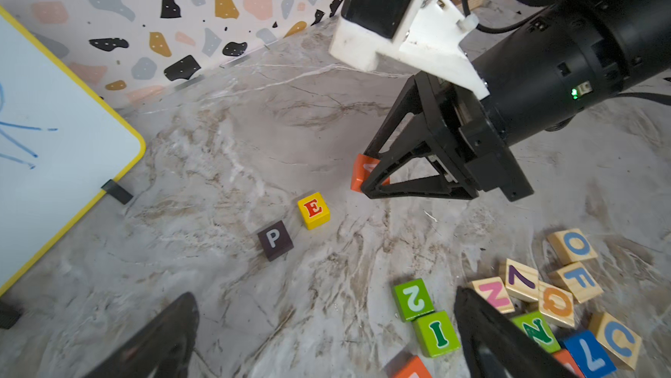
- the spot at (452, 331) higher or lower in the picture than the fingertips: Lower
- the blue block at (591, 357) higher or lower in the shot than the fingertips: Lower
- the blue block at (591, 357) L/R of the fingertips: Right
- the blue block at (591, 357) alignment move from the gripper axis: Right by 8.9 in, down by 6.1 in
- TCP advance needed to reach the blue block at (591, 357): 2.4 in
